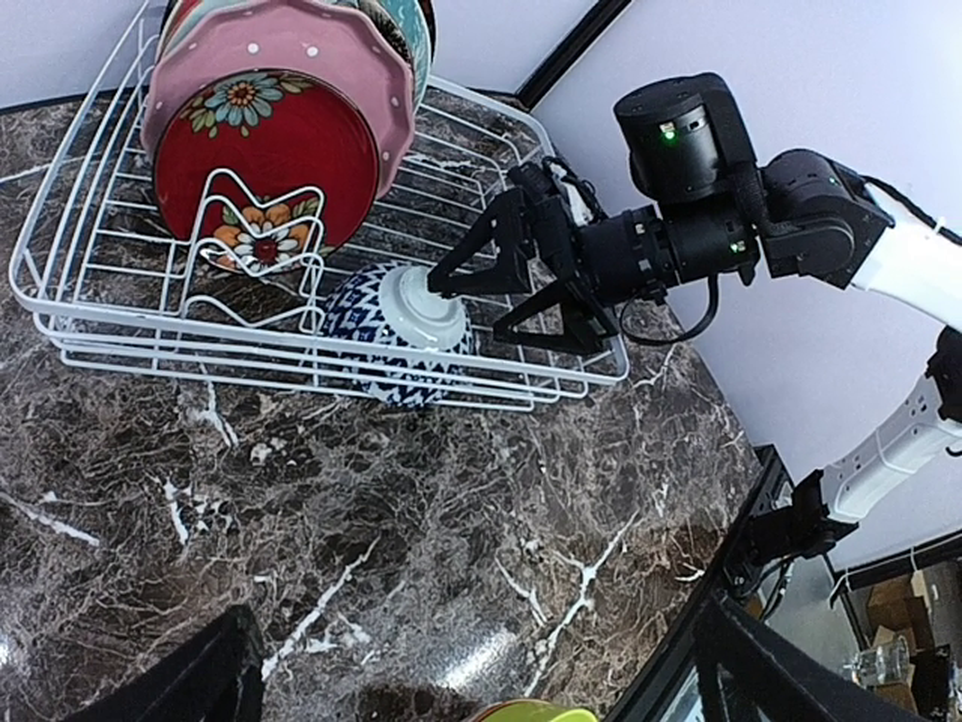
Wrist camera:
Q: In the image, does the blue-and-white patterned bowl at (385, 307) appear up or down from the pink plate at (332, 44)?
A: down
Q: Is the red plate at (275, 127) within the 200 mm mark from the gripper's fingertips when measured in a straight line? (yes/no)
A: no
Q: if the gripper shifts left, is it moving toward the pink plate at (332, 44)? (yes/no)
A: yes
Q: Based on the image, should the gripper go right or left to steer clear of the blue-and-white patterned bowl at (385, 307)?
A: right
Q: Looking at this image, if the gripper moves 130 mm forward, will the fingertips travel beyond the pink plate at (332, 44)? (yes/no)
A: no
